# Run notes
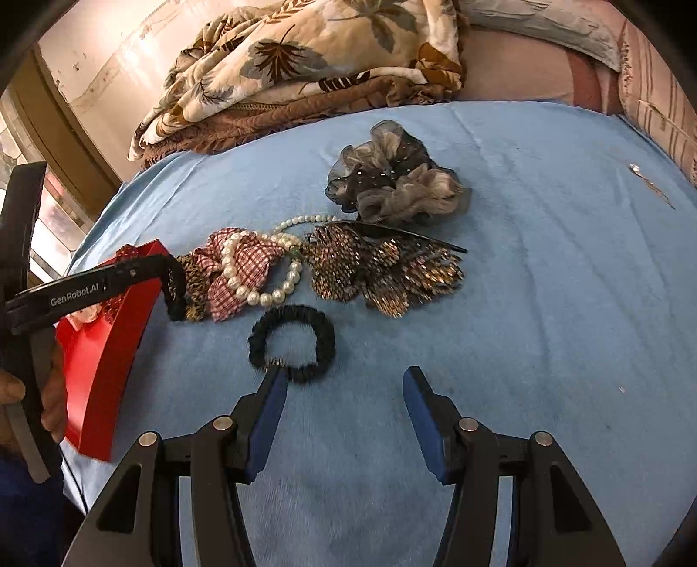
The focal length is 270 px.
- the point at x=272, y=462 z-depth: 12 cm
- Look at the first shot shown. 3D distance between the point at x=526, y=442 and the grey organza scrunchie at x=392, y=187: 16 cm
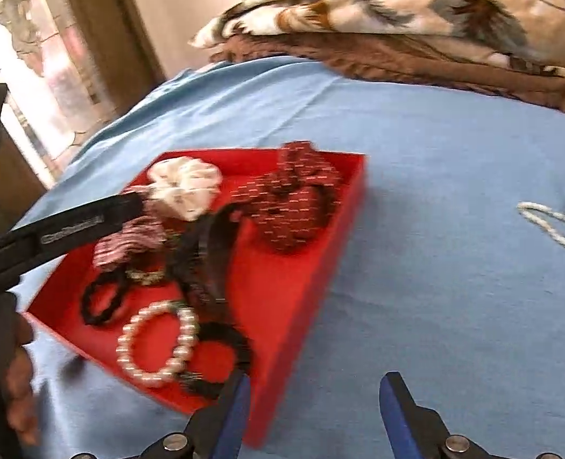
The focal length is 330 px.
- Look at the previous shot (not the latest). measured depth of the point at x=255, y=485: 12 cm
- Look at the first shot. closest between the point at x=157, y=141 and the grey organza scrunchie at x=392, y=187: the grey organza scrunchie at x=392, y=187
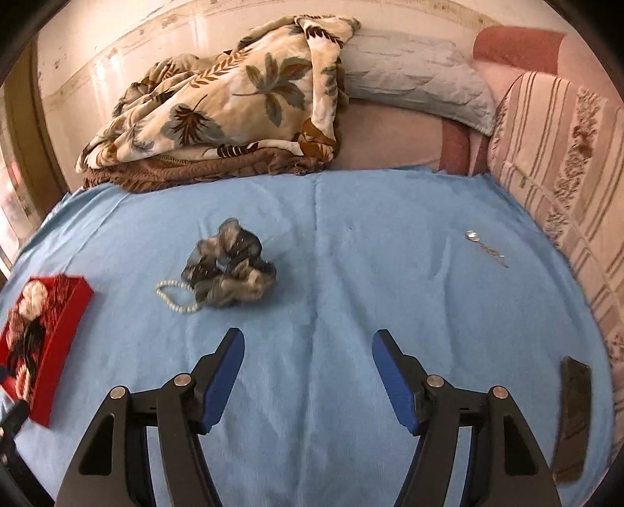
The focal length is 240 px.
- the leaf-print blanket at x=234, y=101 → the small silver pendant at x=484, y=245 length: 50 cm
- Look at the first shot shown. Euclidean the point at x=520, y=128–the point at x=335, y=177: 27 cm
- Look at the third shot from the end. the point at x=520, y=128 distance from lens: 24 cm
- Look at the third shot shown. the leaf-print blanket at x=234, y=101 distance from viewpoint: 36 cm
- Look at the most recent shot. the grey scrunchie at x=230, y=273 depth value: 23 cm
